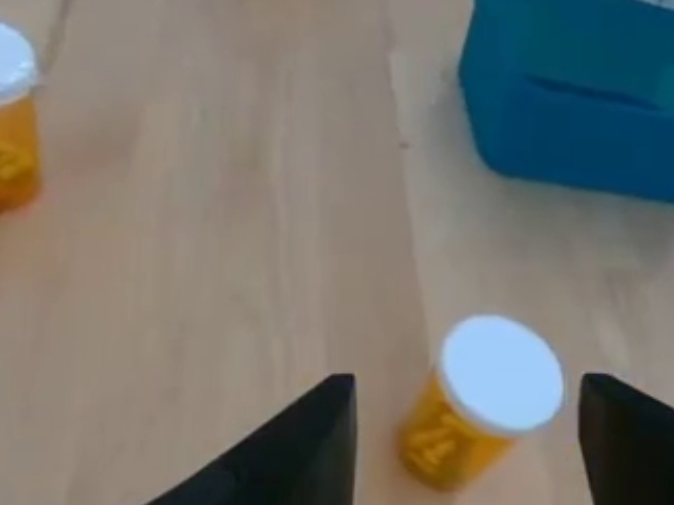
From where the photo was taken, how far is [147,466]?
0.803 ft

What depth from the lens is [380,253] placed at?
33.5 centimetres

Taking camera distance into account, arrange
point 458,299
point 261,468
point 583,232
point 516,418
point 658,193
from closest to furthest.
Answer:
point 261,468, point 516,418, point 458,299, point 583,232, point 658,193

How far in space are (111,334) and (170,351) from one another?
23 mm

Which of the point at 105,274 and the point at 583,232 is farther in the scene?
the point at 583,232

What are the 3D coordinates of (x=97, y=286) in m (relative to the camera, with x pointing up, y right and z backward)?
(-0.015, -0.098, -0.288)

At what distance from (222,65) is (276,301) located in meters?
0.164

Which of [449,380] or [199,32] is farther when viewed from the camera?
[199,32]

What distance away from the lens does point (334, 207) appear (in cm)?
34.7

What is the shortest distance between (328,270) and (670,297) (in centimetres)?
19.7

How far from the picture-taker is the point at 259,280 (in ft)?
1.008

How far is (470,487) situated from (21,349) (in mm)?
181

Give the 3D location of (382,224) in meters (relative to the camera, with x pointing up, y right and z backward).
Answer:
(0.014, 0.024, -0.347)

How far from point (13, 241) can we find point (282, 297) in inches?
4.44

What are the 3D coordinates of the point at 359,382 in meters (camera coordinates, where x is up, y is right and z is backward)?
(-0.055, 0.010, -0.285)

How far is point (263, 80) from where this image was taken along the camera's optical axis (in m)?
0.398

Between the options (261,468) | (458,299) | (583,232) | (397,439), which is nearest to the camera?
(261,468)

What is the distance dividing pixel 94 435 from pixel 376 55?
0.968 feet

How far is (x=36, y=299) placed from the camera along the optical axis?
278 millimetres

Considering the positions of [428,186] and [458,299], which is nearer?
[458,299]

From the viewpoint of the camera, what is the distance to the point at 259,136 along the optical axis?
36.7 centimetres

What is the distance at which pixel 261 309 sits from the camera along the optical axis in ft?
0.977

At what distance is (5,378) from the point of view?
254 mm
